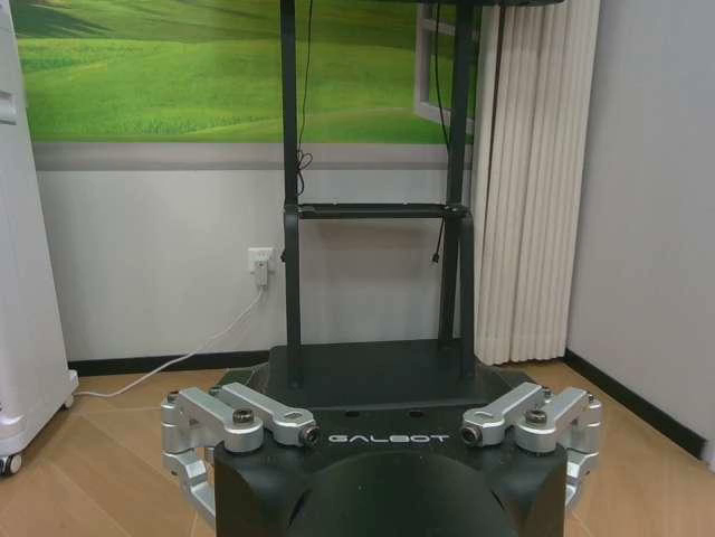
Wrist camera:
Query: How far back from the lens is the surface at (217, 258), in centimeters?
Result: 145.6 centimeters.
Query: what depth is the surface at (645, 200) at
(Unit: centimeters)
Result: 123.6 centimeters.
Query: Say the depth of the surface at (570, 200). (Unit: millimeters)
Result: 1444 millimeters.
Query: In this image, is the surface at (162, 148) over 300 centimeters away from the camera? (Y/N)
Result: N.
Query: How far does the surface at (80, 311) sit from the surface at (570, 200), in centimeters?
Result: 165.9 centimeters.
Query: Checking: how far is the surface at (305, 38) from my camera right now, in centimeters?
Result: 133.1 centimeters.
